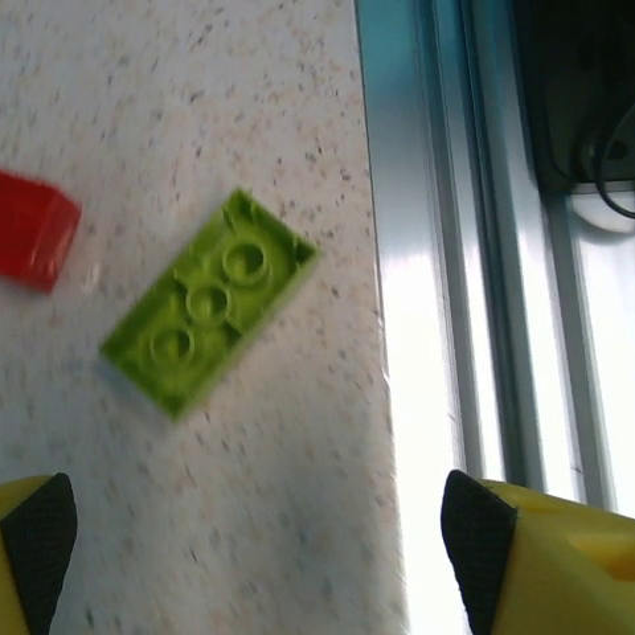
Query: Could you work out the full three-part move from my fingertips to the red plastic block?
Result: Left: 3.1 inches, then up: 1.0 inches, then forward: 3.3 inches.
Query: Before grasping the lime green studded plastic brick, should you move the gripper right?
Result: No.
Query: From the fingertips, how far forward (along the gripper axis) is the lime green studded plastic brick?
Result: 2.6 inches.
